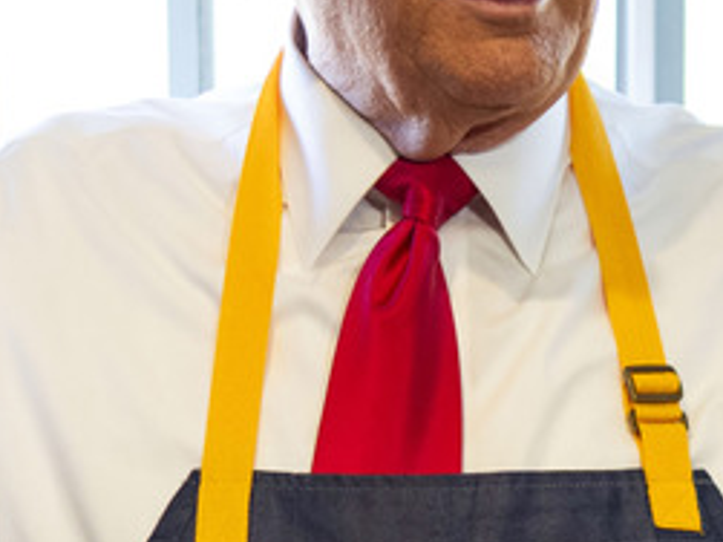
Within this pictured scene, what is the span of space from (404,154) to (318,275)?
0.11 metres

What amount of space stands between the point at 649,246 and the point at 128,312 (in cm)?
39

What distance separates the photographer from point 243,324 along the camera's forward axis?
1.34m

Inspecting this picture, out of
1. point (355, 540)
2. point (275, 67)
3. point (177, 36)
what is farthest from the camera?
point (177, 36)

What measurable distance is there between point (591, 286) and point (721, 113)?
100cm

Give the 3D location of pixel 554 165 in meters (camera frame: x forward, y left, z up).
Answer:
(1.42, -0.14, 0.08)

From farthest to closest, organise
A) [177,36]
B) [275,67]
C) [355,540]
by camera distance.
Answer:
[177,36] → [275,67] → [355,540]

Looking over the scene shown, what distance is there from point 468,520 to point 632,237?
26cm

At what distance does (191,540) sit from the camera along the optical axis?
1269 millimetres

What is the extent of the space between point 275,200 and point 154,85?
659 mm

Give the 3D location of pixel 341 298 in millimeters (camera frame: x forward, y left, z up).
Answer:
(1375, 14, -19)

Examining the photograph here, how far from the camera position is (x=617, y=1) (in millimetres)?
2206

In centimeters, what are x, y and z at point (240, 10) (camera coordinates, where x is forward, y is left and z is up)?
(204, 13, 28)

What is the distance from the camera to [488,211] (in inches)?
54.9

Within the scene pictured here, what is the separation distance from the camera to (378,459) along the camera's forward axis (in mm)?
1303

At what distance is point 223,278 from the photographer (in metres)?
1.38

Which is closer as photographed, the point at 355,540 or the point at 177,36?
the point at 355,540

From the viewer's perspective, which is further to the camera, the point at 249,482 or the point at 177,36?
the point at 177,36

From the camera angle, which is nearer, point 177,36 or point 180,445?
point 180,445

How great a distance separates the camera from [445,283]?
1.37 meters

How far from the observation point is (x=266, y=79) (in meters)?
1.47

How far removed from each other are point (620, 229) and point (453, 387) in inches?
7.2

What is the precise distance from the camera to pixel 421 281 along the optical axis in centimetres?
135
